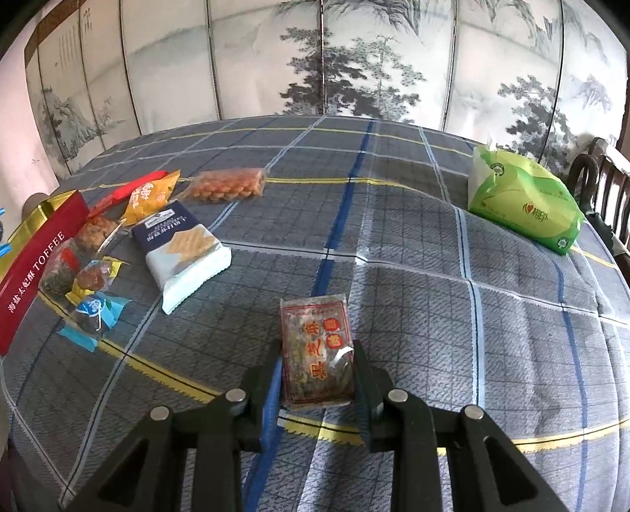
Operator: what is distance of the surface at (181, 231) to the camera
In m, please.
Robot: 0.182 m
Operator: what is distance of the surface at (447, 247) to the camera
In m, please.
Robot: 0.180 m
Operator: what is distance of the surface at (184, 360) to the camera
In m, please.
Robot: 0.119 m
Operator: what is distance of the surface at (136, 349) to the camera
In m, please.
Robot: 0.122 m
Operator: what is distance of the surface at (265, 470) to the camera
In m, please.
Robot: 0.079 m
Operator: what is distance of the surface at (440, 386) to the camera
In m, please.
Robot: 0.106 m
